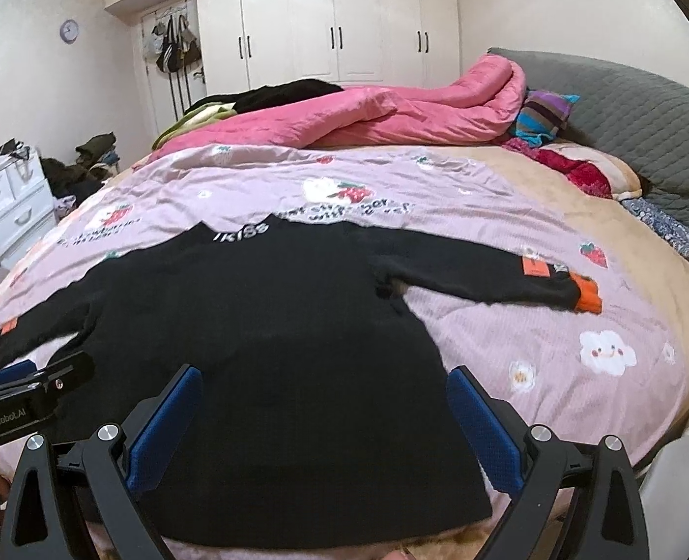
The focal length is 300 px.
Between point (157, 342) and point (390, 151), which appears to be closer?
point (157, 342)

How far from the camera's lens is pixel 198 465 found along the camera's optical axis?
18.0 cm

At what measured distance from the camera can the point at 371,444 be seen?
0.651ft

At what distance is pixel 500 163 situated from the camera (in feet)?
2.952

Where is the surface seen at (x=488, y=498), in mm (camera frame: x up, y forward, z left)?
(-154, 156, -107)

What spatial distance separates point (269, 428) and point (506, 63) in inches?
72.62

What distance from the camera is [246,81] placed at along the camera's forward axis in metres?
2.169

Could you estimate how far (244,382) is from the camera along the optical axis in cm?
23.4

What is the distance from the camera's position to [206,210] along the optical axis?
0.558 metres

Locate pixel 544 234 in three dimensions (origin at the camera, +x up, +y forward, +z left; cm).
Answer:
(8.5, 46.1, -36.8)

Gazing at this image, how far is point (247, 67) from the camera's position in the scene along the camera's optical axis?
208.7 centimetres

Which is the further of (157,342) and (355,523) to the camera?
(157,342)

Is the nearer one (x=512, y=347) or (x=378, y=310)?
(x=512, y=347)

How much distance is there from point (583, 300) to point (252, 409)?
412mm

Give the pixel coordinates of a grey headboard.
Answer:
[631,104]

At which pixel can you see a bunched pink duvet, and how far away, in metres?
[376, 114], 1.021 metres

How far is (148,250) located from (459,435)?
0.508m

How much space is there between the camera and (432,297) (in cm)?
33.3

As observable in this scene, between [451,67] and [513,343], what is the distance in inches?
120.32
